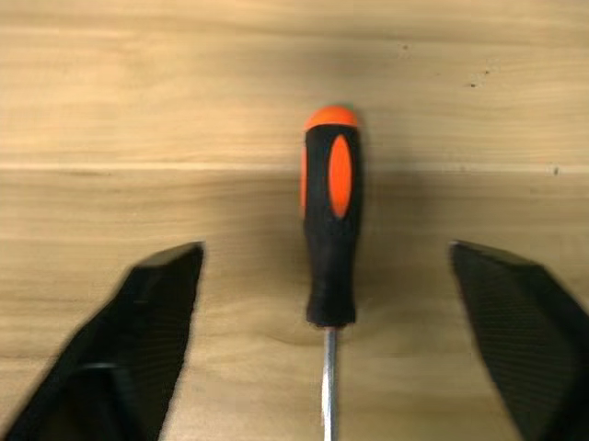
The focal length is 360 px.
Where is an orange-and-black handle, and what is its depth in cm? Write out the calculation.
Position in the image: (332, 170)
Edges: (331, 106), (331, 326)
Apparent size = 326 - 106 = 220 px
True size ≈ 8.9 cm
Distance = focal length * true size / apparent size = 360 * 8.9 / 220 = 14.6 cm
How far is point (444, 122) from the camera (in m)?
0.176
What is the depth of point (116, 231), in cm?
15.8
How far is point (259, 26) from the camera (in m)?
0.186
